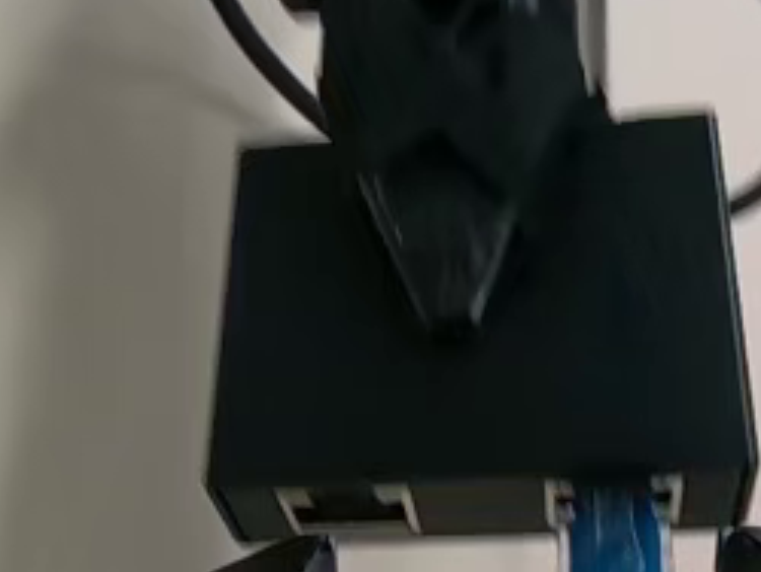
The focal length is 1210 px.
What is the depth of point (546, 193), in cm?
12.4
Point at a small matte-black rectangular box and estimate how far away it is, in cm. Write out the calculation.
Pixel: (360, 424)
Endpoints: (224, 337), (739, 321)
Size in the image = sqrt((739 - 224)^2 + (337 - 321)^2) = 515 px
True size: about 5.2 cm
Depth = focal length * true size / size in the image = 1210 * 5.2 / 515 = 12.2 cm
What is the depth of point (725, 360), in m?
0.117
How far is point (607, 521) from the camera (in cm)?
11.3
